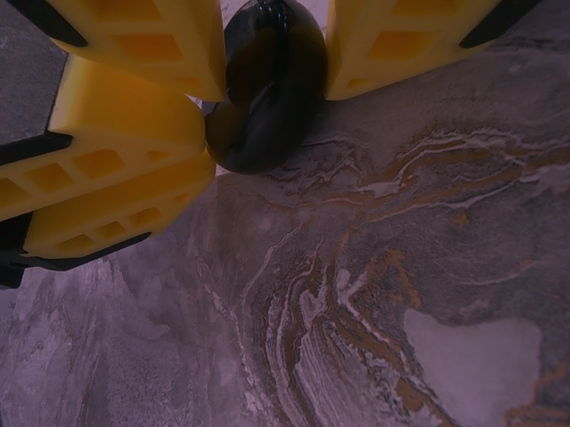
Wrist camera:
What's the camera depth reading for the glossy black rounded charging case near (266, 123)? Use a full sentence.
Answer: The depth of the glossy black rounded charging case near (266, 123) is 8.4 centimeters.
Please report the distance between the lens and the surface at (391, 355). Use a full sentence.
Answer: Looking through the camera, the surface at (391, 355) is about 6.8 centimeters away.
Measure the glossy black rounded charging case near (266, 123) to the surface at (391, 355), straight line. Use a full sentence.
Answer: The straight-line distance between the glossy black rounded charging case near (266, 123) and the surface at (391, 355) is 5.7 centimeters.
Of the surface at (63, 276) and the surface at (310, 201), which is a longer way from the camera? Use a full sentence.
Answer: Of the surface at (63, 276) and the surface at (310, 201), the camera is farther from the surface at (63, 276).
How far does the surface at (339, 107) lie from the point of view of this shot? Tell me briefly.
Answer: The scene depth at the surface at (339, 107) is 9.5 centimeters.
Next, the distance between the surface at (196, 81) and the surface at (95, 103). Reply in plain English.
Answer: Straight-line distance, the surface at (196, 81) to the surface at (95, 103): 2.2 centimeters.
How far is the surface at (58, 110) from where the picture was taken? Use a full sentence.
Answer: Looking through the camera, the surface at (58, 110) is about 6.8 centimeters away.
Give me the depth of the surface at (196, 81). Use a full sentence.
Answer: Looking through the camera, the surface at (196, 81) is about 7.8 centimeters away.
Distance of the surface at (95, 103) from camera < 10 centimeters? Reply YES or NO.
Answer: YES.
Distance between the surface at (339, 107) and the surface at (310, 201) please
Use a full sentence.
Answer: The distance of the surface at (339, 107) from the surface at (310, 201) is about 2.7 centimeters.
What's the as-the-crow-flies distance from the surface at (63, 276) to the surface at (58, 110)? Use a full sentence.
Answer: Measured in 3D, the distance from the surface at (63, 276) to the surface at (58, 110) is 27.5 centimeters.
